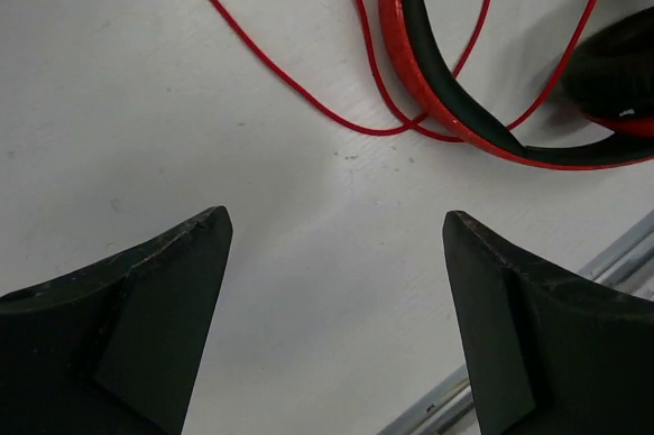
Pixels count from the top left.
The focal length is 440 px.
from the fingertips, is the headphones under 30 cm away
A: Yes
B: No
-> A
